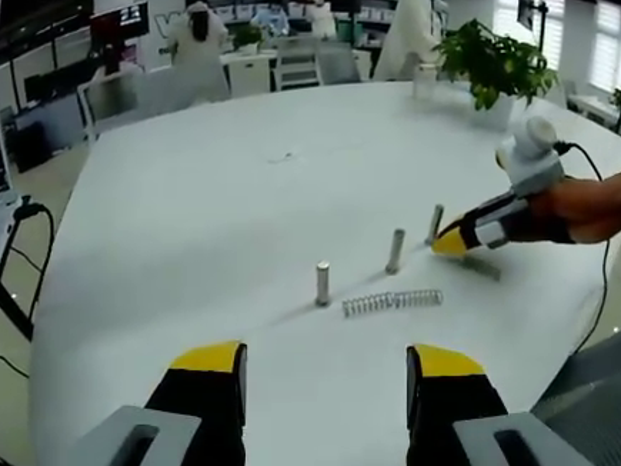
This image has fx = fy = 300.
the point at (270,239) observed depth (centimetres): 40.1
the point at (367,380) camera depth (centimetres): 24.2
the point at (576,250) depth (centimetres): 34.1
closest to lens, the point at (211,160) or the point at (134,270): point at (134,270)
